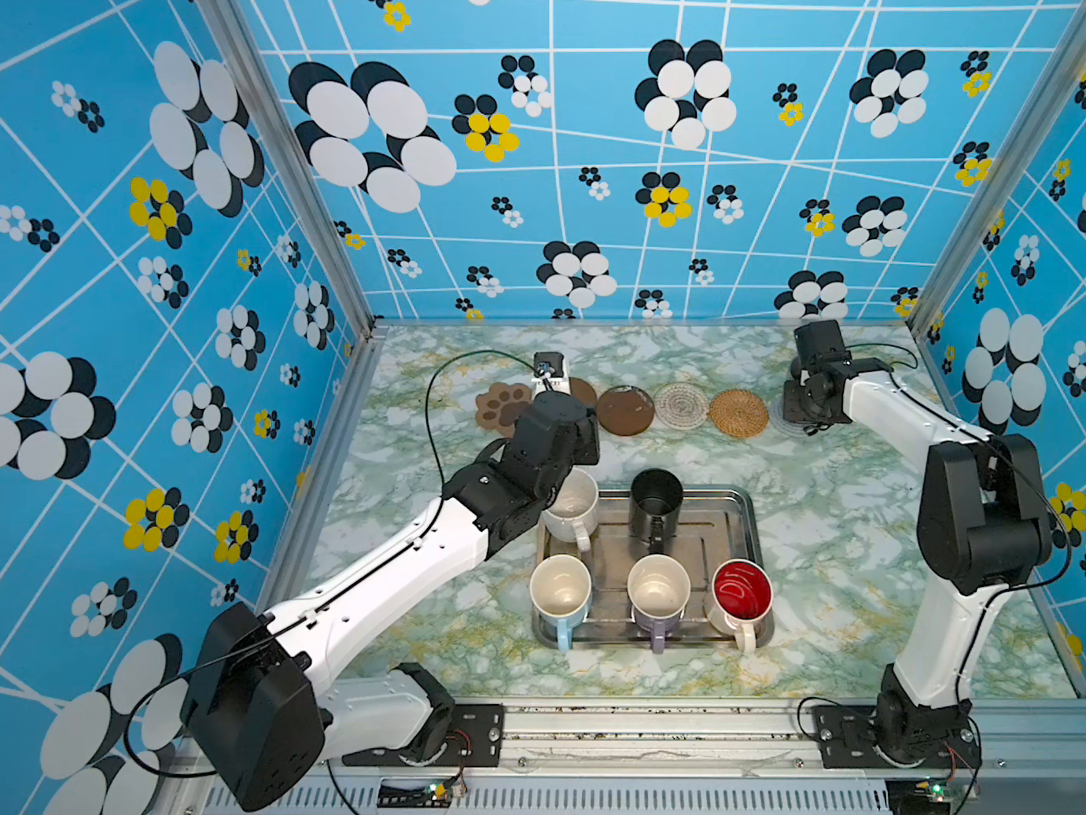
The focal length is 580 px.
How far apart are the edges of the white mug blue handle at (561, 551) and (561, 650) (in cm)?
12.4
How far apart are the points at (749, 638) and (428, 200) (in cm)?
88.5
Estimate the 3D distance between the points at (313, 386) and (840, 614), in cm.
98.6
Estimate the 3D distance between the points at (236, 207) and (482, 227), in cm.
39.5
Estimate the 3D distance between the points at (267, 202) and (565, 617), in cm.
79.5
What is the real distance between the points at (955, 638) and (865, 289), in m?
0.793
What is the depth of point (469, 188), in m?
1.029
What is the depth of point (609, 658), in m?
0.818
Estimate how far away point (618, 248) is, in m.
1.137
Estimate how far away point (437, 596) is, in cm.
87.5
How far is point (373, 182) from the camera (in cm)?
102.1
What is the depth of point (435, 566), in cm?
50.1
